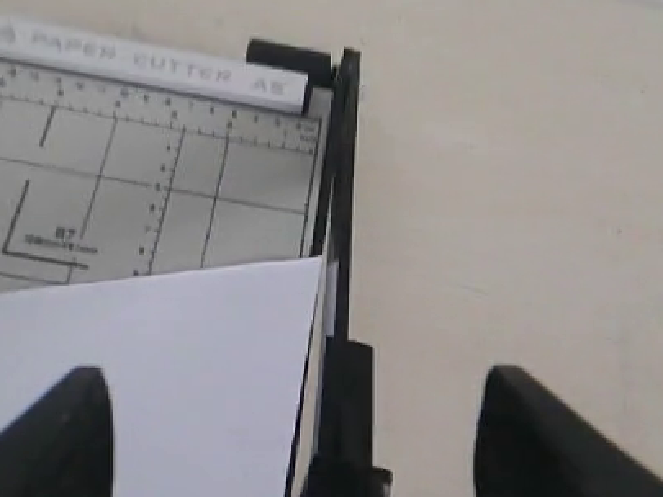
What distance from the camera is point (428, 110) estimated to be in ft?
1.420

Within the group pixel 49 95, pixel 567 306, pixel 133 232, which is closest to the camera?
pixel 133 232

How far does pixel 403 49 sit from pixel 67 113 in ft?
0.628

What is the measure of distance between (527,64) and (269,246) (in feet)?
0.682

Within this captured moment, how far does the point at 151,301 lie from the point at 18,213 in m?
0.068

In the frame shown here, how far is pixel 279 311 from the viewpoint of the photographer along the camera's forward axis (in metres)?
0.327

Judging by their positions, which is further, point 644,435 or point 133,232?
point 644,435

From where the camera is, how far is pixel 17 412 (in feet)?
0.967

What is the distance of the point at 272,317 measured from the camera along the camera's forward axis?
325 millimetres

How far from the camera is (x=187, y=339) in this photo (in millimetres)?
317

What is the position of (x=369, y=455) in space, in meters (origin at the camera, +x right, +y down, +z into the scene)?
(0.009, 0.051, 0.205)

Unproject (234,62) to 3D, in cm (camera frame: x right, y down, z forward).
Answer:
(-4.5, -8.6, 36.7)

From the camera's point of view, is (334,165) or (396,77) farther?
(396,77)

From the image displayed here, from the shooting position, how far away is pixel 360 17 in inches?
17.94

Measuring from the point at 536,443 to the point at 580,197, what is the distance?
1.129ft

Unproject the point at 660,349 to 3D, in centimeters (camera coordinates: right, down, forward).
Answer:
(15.4, 4.7, 39.0)

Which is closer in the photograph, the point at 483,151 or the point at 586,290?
the point at 586,290

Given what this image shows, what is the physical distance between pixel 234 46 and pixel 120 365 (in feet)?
0.658

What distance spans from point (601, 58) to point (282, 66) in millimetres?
202

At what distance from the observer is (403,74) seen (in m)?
0.442

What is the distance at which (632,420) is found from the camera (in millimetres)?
372

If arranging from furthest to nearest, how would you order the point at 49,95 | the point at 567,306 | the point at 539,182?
the point at 539,182 > the point at 567,306 > the point at 49,95

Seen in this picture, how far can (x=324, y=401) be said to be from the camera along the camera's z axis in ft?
0.699
